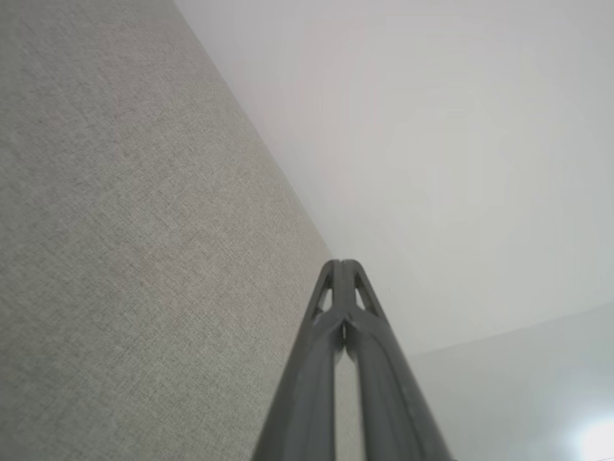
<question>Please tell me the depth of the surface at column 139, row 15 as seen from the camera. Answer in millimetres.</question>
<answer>293</answer>
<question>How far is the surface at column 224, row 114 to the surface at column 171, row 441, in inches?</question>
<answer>11.3</answer>
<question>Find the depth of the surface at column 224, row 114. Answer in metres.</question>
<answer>0.341</answer>
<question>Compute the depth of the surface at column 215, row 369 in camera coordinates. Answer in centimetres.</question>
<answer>20.6</answer>
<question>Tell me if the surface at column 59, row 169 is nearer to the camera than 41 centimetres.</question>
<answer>yep</answer>
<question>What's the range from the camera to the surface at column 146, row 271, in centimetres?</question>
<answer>19.5</answer>
